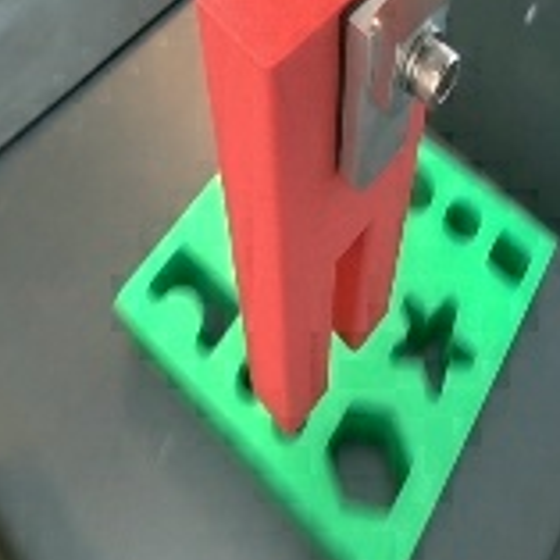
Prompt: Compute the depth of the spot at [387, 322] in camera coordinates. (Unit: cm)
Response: ~38.3 cm

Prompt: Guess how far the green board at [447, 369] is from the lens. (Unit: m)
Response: ~0.399 m

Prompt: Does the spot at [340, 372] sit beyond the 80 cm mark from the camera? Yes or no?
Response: No

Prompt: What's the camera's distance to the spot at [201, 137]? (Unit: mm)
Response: ~511 mm

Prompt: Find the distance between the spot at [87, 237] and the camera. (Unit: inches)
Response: ~18.7 in

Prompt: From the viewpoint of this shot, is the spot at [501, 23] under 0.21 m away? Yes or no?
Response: No

